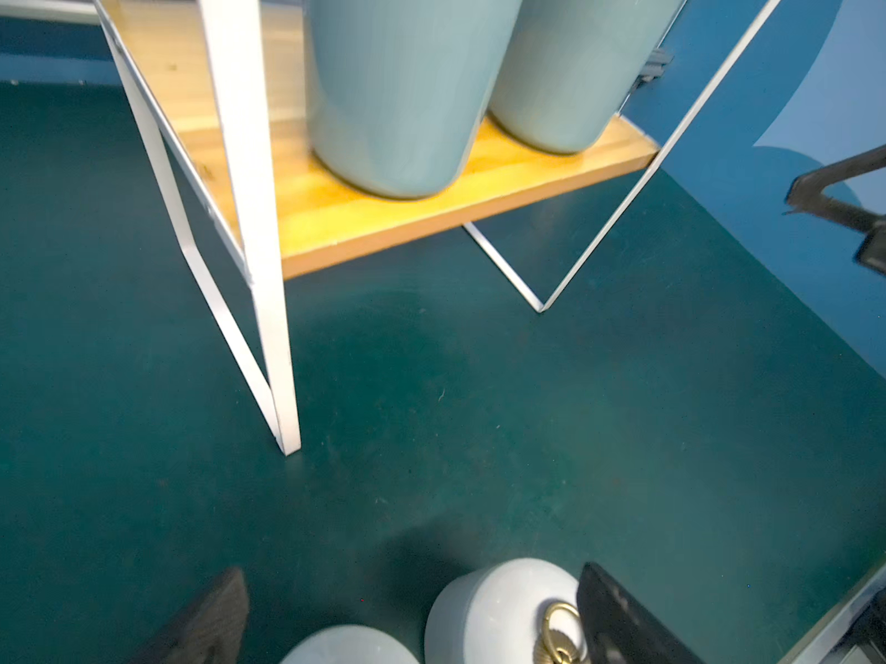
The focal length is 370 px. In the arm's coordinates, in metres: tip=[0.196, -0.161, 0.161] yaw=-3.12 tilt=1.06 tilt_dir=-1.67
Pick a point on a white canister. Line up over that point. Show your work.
White canister: at (485, 618)
Spot straight below the gripper: (353, 596)
Gap right in the picture ~ 0.050 m
Gap up in the picture ~ -0.010 m
Picture right, in the arm's axes = (cos(yaw), sin(yaw)) = (cos(-3.12), sin(-3.12)) = (-1.000, -0.022)
Picture up, in the arm's axes = (-sin(yaw), cos(yaw)) = (0.022, -1.000)
Move = gap right * picture right + gap up * picture up = 0.050 * (-1.000, -0.022) + (-0.010) * (0.022, -1.000) = (-0.050, 0.009) m
Goal = tip + move = (0.196, -0.161) + (-0.050, 0.009) = (0.146, -0.152) m
Length of the move = sqrt((-0.050)**2 + 0.009**2) = 0.051 m
Lined up before moving (within 0.02 m)? 0.051 >= 0.02, so no
